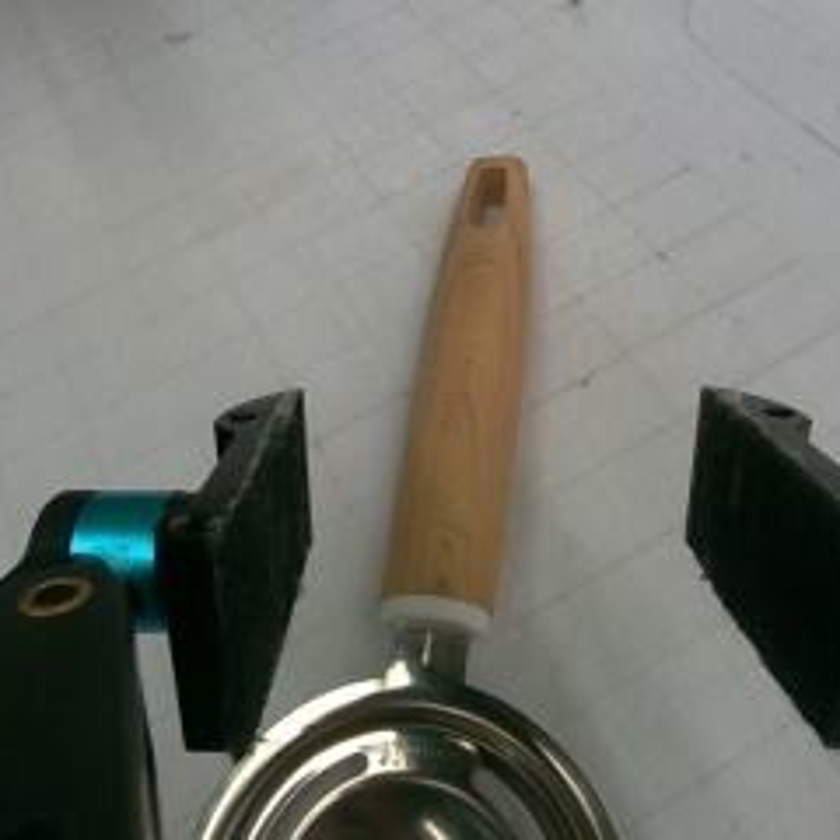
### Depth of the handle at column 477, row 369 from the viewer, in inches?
6.2 in

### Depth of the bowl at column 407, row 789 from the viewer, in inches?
4.5 in

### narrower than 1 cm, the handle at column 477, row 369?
no

